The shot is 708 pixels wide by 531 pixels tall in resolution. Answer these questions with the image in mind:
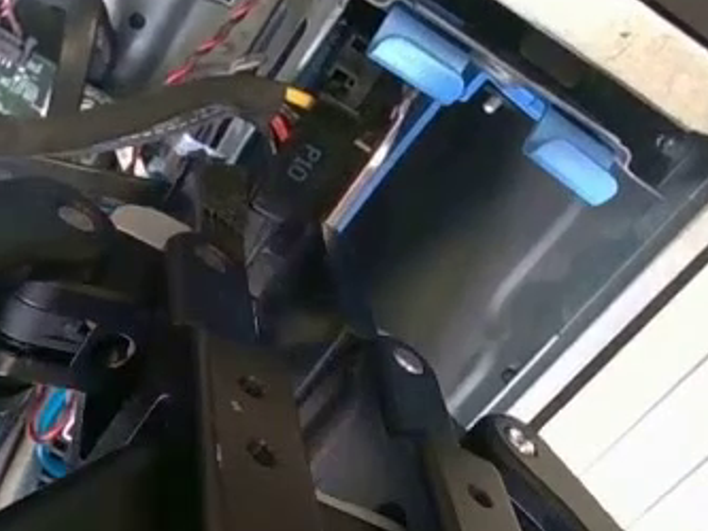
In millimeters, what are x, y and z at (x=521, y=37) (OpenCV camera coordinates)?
(26, -36, 137)

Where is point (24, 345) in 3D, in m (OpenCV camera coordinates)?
(-0.039, 0.010, 0.097)

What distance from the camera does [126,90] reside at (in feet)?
0.932

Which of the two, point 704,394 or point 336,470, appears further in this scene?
point 704,394

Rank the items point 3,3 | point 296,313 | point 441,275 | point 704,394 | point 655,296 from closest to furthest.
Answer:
point 296,313, point 655,296, point 441,275, point 3,3, point 704,394

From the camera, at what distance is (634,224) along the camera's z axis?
162mm

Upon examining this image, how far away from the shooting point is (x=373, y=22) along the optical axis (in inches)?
5.70

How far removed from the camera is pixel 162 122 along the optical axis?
12.7 cm

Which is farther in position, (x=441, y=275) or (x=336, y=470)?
(x=441, y=275)

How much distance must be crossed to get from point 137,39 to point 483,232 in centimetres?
13.9

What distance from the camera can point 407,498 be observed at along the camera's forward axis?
0.314ft

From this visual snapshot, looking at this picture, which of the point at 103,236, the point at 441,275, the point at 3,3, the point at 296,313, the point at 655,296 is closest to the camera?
the point at 103,236

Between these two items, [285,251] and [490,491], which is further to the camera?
[285,251]

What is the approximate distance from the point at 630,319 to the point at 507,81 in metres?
0.048

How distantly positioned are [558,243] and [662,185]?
36 mm

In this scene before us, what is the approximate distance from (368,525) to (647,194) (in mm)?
93

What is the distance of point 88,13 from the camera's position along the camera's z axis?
18.4cm

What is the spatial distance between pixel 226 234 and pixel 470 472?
50mm

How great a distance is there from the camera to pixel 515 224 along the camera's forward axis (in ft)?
0.677

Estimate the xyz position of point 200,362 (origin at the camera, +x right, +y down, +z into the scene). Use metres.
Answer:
(-0.017, 0.011, 0.091)

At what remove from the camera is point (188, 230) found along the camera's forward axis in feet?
0.406

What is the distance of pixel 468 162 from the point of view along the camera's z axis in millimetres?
228

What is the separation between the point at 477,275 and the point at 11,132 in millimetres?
127
